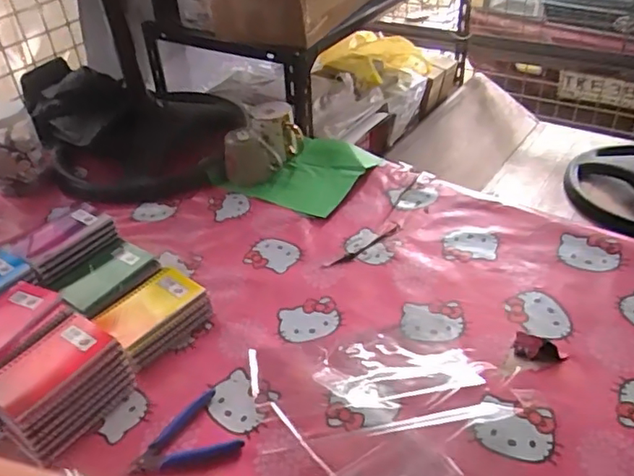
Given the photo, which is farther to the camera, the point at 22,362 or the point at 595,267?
the point at 595,267

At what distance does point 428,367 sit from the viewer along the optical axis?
0.682 m

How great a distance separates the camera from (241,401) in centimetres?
67.0

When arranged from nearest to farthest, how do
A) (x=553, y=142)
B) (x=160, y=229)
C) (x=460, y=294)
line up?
(x=460, y=294) < (x=160, y=229) < (x=553, y=142)

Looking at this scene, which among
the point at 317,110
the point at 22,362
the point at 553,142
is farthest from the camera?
the point at 553,142

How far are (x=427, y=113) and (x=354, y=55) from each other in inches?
10.55

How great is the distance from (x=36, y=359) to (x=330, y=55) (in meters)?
1.123

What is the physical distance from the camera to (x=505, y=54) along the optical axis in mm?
1764

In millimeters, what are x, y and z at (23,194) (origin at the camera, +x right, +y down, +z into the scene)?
(-550, -82, 1037)

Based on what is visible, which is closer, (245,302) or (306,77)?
(245,302)

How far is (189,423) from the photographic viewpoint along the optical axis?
649 mm

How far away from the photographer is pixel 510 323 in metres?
0.726

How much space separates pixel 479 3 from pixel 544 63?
78.0 cm

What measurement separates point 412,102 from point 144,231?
844mm

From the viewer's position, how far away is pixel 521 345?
0.688 m

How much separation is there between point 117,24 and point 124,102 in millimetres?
169

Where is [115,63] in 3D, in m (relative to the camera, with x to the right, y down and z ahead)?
(-0.449, -0.388, 1.226)

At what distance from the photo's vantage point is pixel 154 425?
650mm

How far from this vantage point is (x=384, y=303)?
0.773 metres

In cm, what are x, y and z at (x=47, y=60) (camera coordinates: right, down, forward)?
(-57.3, -37.7, 116.4)

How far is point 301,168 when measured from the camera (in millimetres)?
1039

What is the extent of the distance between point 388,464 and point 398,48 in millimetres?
1184
